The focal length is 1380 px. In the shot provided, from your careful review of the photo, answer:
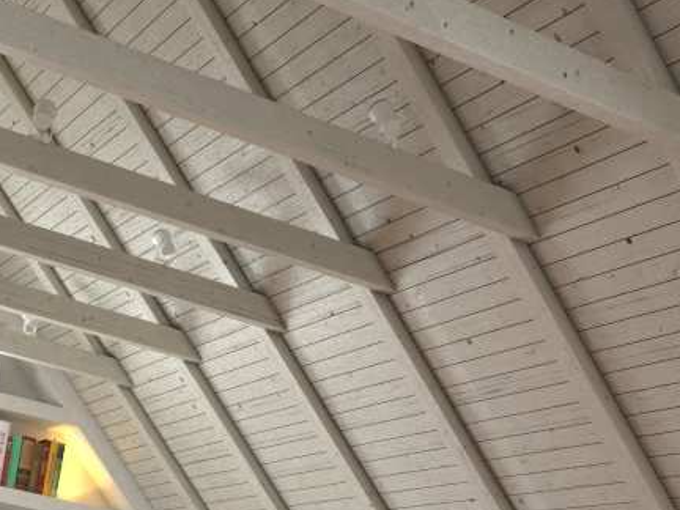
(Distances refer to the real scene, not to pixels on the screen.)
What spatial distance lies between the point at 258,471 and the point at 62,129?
1371 millimetres

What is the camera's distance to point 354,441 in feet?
14.5

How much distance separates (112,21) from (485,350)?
58.6 inches

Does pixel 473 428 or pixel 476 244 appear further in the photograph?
pixel 473 428

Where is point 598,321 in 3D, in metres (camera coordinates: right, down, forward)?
(0.61, 0.16, 3.38)

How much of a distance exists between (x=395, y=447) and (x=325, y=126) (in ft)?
4.76

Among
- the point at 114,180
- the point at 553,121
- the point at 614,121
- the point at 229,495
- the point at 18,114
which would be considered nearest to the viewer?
the point at 614,121

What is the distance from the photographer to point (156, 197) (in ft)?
11.6

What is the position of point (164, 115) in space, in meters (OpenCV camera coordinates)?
(-0.53, -0.41, 4.26)

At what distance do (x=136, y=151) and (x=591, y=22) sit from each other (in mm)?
1888

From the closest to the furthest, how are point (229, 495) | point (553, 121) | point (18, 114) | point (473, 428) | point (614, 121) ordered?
1. point (614, 121)
2. point (553, 121)
3. point (473, 428)
4. point (18, 114)
5. point (229, 495)

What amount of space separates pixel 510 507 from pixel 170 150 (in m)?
1.49

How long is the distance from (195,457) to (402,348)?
163 cm

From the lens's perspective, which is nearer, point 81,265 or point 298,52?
point 298,52

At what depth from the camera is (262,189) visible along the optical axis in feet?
13.4

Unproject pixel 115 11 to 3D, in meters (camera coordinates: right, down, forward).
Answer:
(-0.66, -0.70, 4.17)

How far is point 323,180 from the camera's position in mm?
3868

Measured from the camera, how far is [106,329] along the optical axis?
469 cm

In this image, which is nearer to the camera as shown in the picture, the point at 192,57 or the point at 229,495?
the point at 192,57

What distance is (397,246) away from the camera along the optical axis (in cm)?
378

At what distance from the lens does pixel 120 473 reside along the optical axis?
5.81 metres

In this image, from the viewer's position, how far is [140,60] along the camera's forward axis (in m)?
2.91

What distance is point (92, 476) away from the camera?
19.5ft
